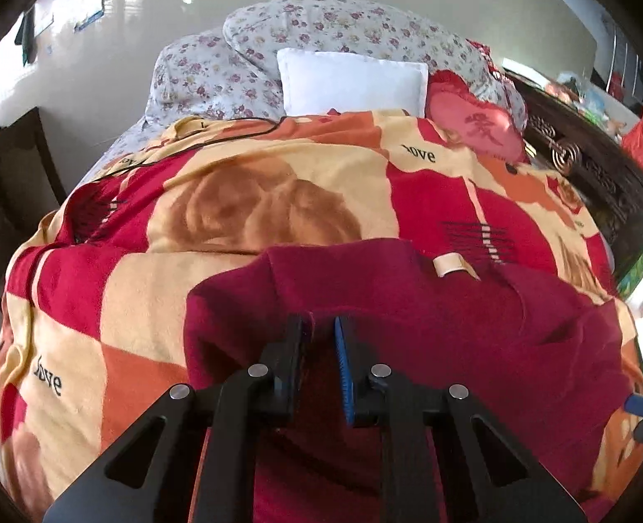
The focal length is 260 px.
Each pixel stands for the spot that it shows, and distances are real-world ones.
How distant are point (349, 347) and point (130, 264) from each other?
16.3 centimetres

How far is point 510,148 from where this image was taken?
0.547 m

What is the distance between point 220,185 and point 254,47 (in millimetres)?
583

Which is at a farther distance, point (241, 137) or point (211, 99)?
point (211, 99)

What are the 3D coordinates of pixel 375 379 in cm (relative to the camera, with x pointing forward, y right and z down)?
(7.2, 1.7, 3.7)

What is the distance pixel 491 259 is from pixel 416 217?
109 millimetres

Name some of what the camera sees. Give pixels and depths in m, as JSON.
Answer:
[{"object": "cream label", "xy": [449, 266], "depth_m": 0.188}, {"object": "dark red garment", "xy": [444, 322], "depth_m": 0.135}, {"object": "red heart cushion", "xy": [473, 123], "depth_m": 0.560}, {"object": "white pillow", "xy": [353, 84], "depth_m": 0.503}, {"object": "patterned blanket", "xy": [245, 214], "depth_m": 0.213}]

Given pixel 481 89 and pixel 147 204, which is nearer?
pixel 147 204

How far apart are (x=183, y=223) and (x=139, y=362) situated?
12.2 centimetres

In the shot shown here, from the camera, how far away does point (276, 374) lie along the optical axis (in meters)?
0.075

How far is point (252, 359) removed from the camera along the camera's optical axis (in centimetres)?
10.2

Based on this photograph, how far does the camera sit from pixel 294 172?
9.42 inches

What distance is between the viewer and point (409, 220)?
27.1 centimetres

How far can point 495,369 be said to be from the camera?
0.113m

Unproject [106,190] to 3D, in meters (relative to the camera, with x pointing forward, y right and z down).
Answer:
(0.256, -0.305, -0.102)

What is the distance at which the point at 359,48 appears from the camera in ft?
1.699

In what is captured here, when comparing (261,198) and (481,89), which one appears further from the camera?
(481,89)

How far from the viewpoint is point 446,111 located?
1.877 feet
